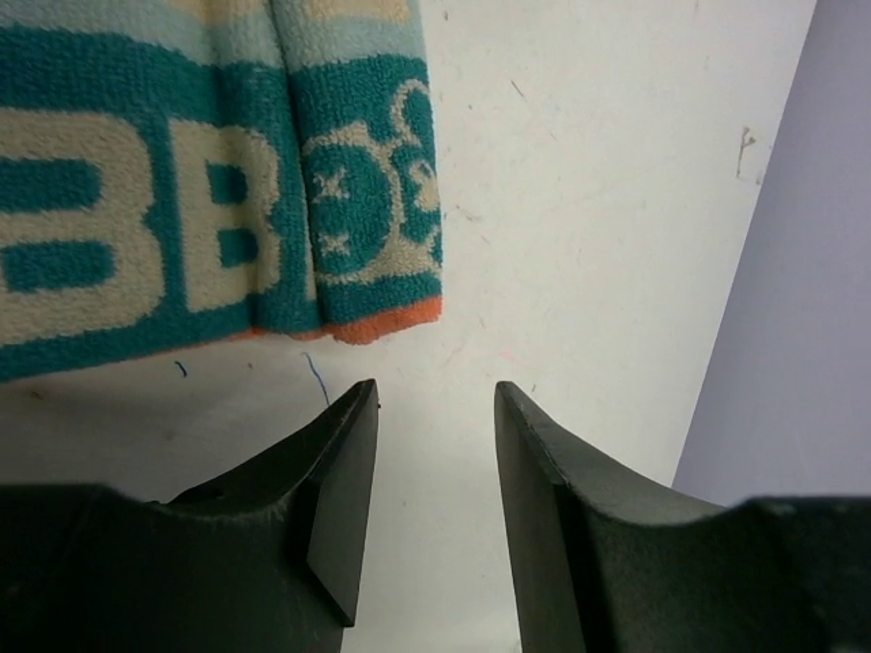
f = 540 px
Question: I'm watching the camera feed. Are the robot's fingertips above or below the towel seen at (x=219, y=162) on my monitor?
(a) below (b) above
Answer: a

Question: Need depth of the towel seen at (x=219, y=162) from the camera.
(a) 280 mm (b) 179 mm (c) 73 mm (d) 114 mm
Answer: d

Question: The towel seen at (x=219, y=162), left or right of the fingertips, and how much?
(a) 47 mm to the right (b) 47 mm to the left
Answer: b

